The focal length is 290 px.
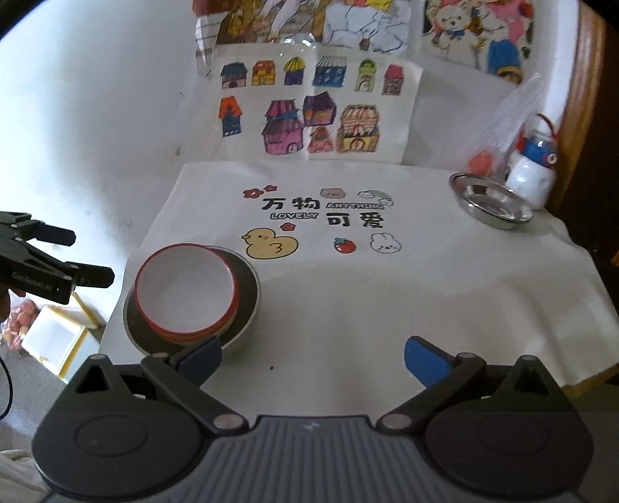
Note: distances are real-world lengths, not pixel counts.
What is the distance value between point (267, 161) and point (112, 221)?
45.3 cm

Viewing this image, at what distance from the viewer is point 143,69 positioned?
371 millimetres

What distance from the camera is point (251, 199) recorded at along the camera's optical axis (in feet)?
1.415

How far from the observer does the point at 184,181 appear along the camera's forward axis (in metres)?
0.473

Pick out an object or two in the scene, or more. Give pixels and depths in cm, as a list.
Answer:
- dark metal dish (248, 288): 23.9 cm
- yellow duck (271, 244): 35.7 cm
- white cloth (387, 302): 29.6 cm

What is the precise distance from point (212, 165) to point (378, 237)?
356 mm

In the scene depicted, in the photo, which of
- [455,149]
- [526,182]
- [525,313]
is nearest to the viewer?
[525,313]

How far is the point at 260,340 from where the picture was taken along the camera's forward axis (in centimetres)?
26.0

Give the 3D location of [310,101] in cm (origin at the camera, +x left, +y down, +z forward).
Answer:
(0.5, -30.5, 45.7)

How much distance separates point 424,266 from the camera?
0.337 m

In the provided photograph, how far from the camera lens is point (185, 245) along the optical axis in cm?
24.0

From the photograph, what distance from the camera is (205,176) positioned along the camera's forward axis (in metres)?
0.481

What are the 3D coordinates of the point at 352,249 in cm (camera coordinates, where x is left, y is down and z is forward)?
(-4.9, -2.4, 35.4)

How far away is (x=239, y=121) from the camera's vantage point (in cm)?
47.9

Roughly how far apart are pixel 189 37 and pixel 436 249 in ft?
1.774

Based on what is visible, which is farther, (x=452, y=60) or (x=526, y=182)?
(x=526, y=182)

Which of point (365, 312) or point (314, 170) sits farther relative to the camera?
point (314, 170)

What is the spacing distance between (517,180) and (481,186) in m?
0.095
